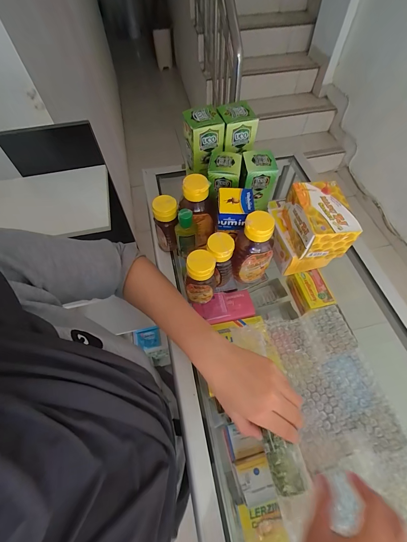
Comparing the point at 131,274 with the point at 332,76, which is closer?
the point at 131,274

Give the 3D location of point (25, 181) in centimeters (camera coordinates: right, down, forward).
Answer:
(-34.6, -17.3, 49.9)

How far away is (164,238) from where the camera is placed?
0.452 m

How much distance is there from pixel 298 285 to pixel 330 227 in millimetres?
303

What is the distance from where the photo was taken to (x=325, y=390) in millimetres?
354

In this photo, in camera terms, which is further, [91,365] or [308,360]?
[308,360]

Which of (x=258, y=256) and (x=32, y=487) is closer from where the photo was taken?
(x=32, y=487)

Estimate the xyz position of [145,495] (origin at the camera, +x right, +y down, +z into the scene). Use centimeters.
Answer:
(-5.3, 20.6, 23.5)

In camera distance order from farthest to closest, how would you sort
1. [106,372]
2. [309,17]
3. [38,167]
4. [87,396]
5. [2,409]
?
[309,17] → [38,167] → [106,372] → [87,396] → [2,409]

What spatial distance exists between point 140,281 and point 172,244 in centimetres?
11.8

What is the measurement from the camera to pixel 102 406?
23.0 cm

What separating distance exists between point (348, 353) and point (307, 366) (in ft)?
0.217

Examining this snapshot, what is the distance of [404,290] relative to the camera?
5.362ft

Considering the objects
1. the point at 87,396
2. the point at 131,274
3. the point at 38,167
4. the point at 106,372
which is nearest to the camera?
the point at 87,396

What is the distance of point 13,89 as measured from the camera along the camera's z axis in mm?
583

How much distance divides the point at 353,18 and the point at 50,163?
223.3 centimetres

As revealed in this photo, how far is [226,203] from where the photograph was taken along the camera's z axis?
386 mm

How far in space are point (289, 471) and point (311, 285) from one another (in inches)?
16.32

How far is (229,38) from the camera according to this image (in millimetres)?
1428

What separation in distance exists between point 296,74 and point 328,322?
2127 millimetres

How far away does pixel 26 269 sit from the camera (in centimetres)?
23.9

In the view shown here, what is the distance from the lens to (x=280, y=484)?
0.915ft

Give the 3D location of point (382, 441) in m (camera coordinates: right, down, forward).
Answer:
(0.225, 0.214, 0.323)
